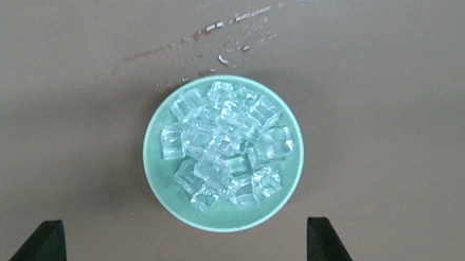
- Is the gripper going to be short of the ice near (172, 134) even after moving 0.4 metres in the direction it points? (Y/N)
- N
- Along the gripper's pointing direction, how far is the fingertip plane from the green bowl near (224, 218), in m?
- 0.187 metres
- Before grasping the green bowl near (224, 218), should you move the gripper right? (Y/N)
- Y
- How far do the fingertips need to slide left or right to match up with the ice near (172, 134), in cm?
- left 2.3 centimetres
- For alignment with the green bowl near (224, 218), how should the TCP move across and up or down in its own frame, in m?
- right 0.022 metres and down 0.086 metres
